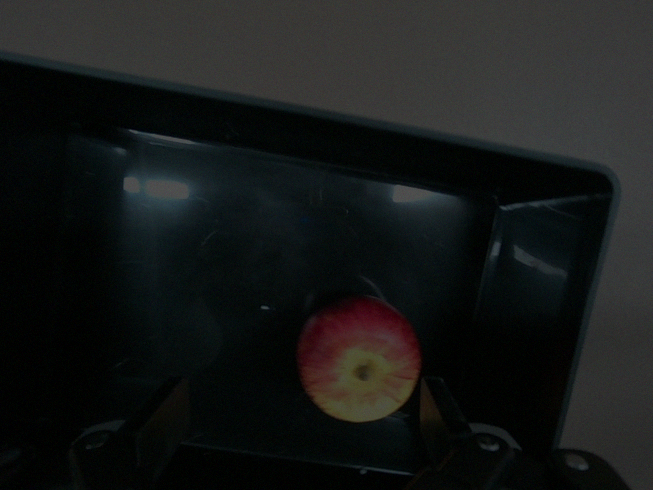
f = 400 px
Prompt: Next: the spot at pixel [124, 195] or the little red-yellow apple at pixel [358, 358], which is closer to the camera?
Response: little red-yellow apple at pixel [358, 358]

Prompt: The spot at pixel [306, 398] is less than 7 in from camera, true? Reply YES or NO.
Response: NO

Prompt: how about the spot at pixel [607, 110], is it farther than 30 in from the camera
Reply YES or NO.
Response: NO

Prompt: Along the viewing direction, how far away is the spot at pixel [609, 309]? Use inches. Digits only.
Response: 11.5

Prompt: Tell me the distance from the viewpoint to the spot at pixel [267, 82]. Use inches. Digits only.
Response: 10.5

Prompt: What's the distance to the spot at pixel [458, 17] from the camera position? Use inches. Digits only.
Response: 10.5

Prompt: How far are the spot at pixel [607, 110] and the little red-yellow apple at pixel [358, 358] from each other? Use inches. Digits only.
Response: 9.7

